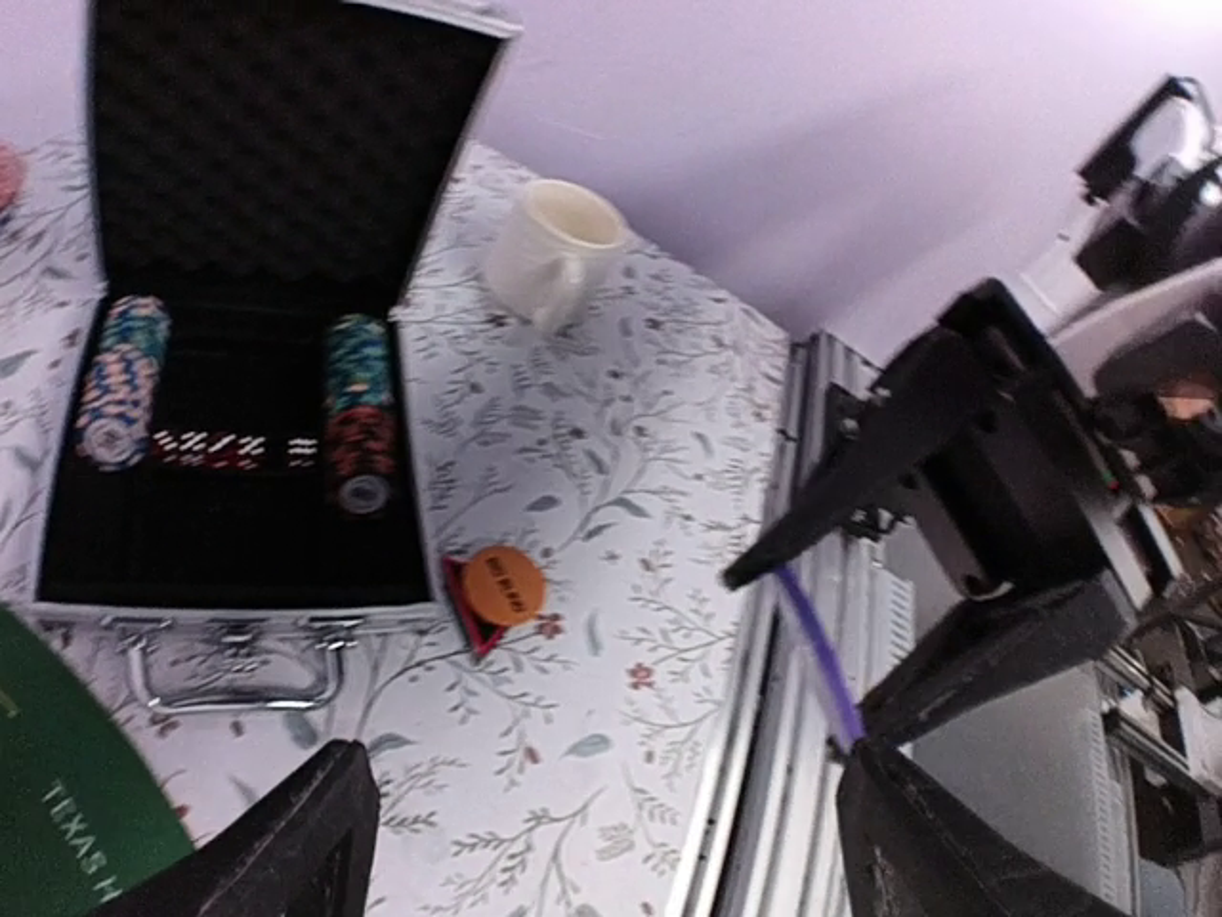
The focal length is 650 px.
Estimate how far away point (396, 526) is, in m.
0.335
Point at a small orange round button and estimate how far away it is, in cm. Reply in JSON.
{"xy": [505, 585], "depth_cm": 34.9}
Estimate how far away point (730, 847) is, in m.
0.325
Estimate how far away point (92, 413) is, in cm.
25.9
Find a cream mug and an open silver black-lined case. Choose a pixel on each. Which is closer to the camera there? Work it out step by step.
Cream mug: pixel (554, 245), depth: about 46.3 cm
Open silver black-lined case: pixel (249, 545), depth: about 29.7 cm
Compare the depths: 29.7 < 46.3
Closer: open silver black-lined case
